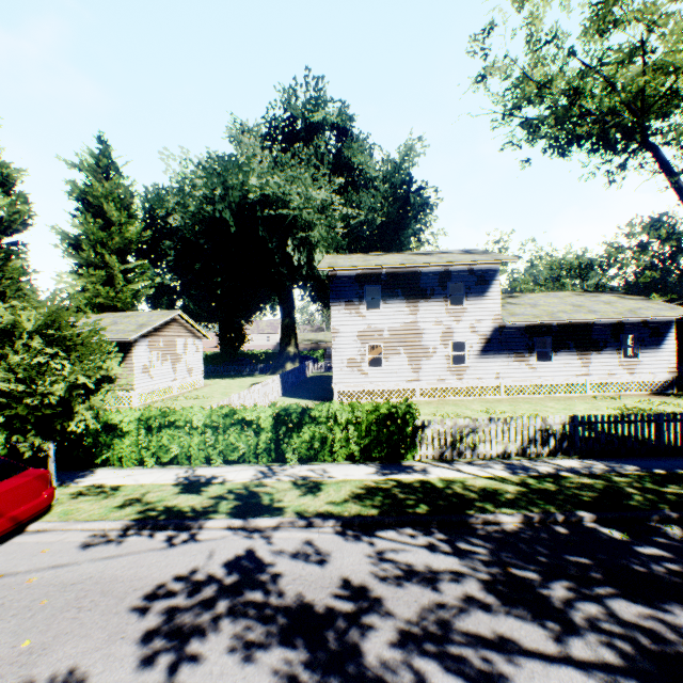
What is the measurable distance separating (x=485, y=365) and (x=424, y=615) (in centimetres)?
1764

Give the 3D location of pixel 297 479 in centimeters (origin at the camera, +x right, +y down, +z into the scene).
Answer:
(-120, 374, 925)

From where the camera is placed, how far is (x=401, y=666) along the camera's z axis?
156 inches

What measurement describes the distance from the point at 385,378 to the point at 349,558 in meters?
15.0

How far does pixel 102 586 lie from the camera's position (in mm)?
5512

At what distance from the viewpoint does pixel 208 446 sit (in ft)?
34.8

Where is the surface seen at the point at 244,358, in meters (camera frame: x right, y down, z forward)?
(-15.80, 2.71, 55.88)

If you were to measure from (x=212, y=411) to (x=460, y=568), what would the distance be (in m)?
7.92

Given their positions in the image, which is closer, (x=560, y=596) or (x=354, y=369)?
(x=560, y=596)

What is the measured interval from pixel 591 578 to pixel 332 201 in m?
39.8

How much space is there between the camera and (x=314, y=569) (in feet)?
18.8

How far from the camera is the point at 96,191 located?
91.6 feet

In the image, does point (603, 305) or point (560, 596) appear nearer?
point (560, 596)

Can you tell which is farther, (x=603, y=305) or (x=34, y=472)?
(x=603, y=305)

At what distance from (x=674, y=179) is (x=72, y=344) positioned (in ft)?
111

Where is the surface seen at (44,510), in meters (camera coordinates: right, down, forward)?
(-6.53, 3.72, 7.50)

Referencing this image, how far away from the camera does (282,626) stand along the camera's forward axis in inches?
181

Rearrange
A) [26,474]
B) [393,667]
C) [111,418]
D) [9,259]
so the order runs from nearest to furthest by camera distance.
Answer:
[393,667] → [26,474] → [111,418] → [9,259]

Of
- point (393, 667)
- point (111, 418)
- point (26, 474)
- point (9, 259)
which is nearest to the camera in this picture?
point (393, 667)

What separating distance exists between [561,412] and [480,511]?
11899 millimetres

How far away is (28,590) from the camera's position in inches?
215

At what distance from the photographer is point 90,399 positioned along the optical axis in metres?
8.79

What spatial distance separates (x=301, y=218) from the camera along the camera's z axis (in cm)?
3011
